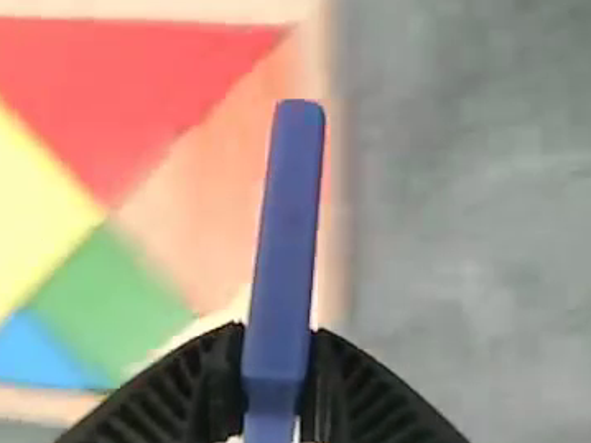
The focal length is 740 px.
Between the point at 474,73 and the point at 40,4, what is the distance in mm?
116

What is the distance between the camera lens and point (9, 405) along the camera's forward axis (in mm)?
227

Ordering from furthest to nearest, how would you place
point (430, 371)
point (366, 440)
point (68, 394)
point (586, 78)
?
point (68, 394) → point (430, 371) → point (586, 78) → point (366, 440)

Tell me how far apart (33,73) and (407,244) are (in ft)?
0.362

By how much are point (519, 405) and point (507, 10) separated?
100 mm

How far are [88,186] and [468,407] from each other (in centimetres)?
11.9

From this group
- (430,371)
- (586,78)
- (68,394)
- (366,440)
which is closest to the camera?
(366,440)

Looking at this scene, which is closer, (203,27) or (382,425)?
(382,425)

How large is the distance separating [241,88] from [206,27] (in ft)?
0.058

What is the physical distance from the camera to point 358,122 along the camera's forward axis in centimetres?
18.9

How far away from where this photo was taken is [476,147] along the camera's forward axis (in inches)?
7.21

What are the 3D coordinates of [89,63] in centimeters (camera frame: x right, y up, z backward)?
(-5.4, 4.2, -19.9)

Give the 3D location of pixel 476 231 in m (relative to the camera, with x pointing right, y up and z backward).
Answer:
(0.046, -0.003, -0.187)

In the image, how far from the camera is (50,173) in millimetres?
207

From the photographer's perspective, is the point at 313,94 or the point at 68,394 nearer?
the point at 313,94

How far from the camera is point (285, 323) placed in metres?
0.117

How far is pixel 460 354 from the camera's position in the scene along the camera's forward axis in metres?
0.194

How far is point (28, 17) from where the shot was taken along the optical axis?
20.3 centimetres

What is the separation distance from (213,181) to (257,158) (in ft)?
0.045

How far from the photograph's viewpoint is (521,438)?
0.636 ft

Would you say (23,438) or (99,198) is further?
(23,438)

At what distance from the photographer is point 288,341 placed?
0.379 feet

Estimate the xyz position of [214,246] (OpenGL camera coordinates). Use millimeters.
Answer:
(-21, -7, -197)
